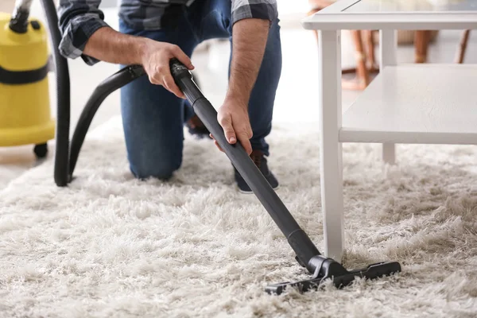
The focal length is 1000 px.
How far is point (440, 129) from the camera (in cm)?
197.1
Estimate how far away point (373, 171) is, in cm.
266.1
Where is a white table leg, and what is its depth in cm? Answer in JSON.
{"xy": [331, 143], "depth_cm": 200.5}
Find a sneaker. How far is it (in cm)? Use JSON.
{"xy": [262, 168], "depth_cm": 260.1}
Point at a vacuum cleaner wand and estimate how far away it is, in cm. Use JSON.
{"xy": [273, 200], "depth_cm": 199.4}
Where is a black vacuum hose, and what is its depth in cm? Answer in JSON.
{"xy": [95, 105], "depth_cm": 253.7}
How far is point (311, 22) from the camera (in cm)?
192.2
